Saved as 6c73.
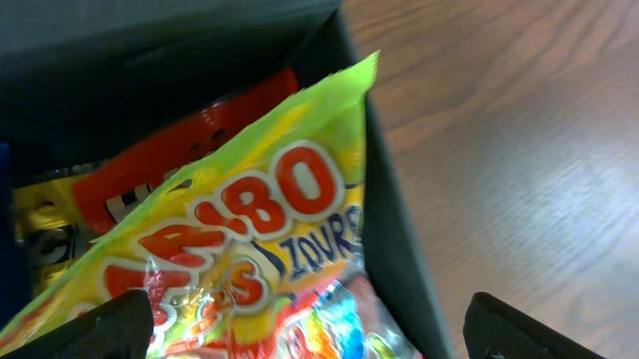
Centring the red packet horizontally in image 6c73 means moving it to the right.
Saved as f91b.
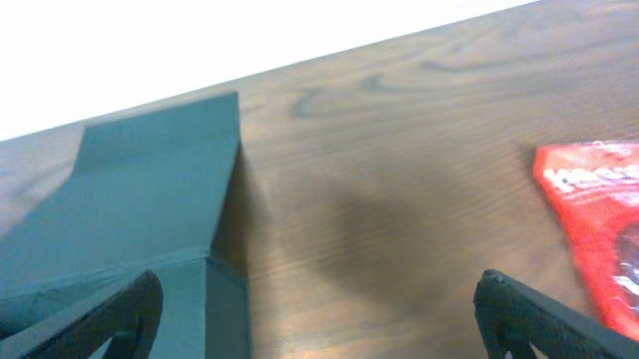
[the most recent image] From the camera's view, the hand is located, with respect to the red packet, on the left.
